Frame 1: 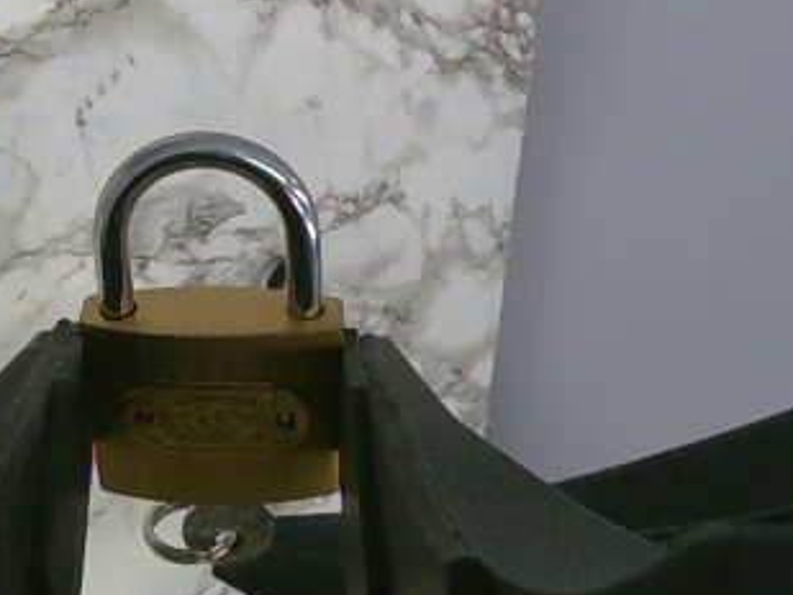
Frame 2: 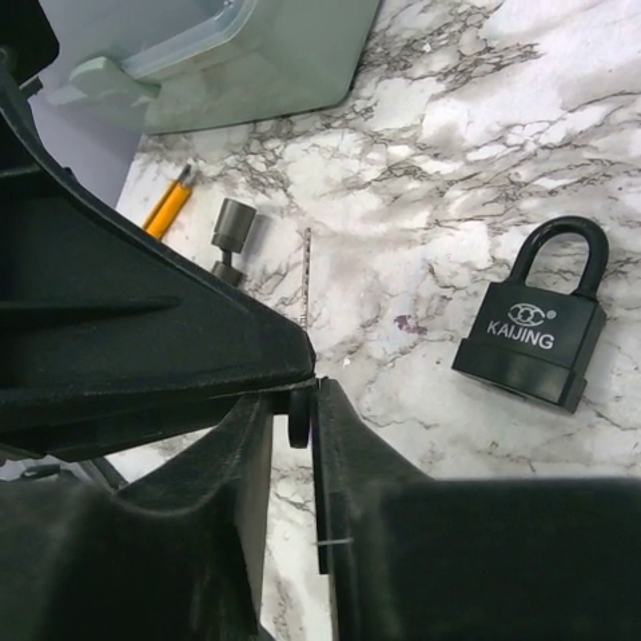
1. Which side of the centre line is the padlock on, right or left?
right
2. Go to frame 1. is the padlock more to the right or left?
left
